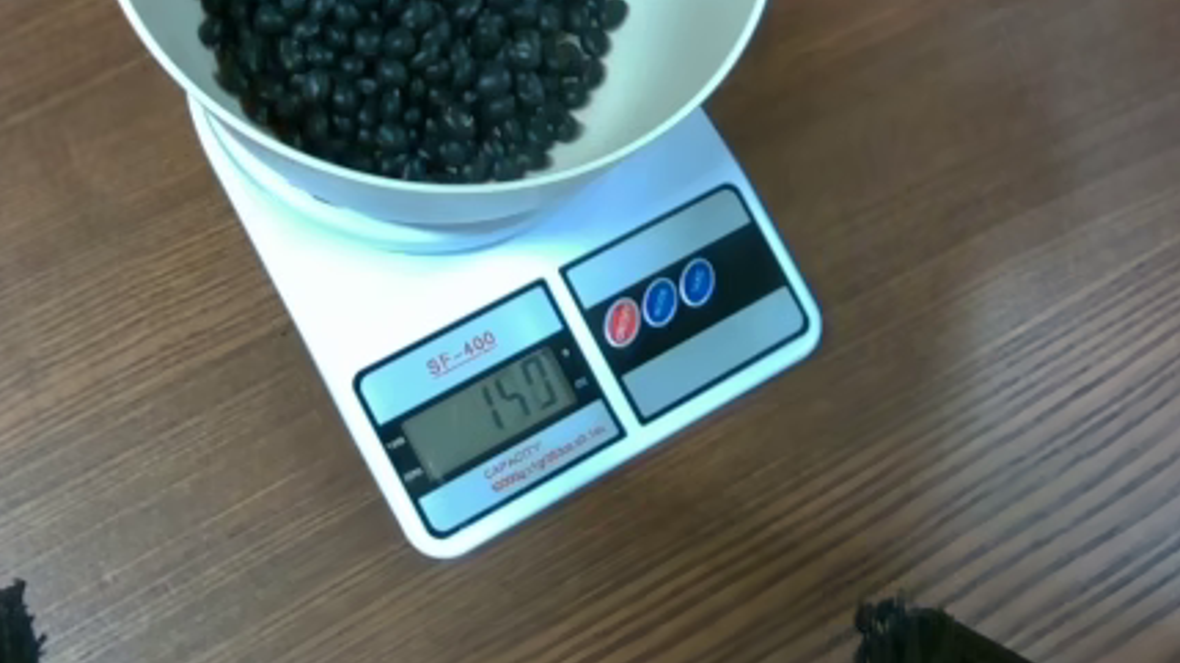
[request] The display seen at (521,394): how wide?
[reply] About 21 mm.
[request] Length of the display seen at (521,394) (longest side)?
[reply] About 51 mm.
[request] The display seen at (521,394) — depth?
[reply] About 273 mm.
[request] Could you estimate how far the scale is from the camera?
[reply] About 276 mm.
